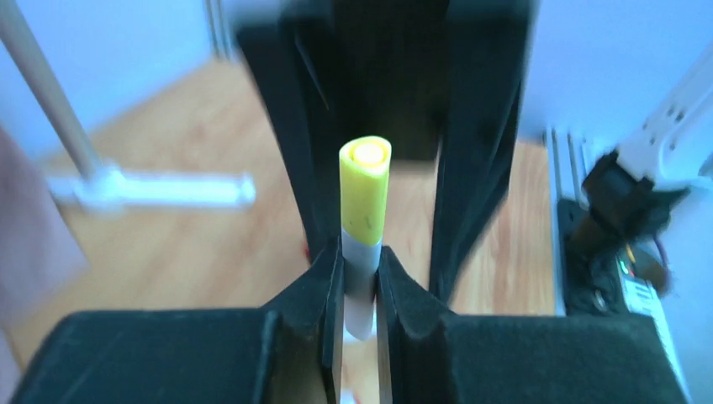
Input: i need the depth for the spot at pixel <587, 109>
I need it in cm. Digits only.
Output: 67.0
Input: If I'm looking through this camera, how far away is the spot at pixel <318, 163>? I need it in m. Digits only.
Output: 0.140
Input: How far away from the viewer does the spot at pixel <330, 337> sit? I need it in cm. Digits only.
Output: 7.6
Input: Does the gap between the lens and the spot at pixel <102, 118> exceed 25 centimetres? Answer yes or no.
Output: yes
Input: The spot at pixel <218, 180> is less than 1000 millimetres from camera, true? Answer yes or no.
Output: yes
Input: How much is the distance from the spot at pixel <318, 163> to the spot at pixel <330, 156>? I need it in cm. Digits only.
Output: 0.7
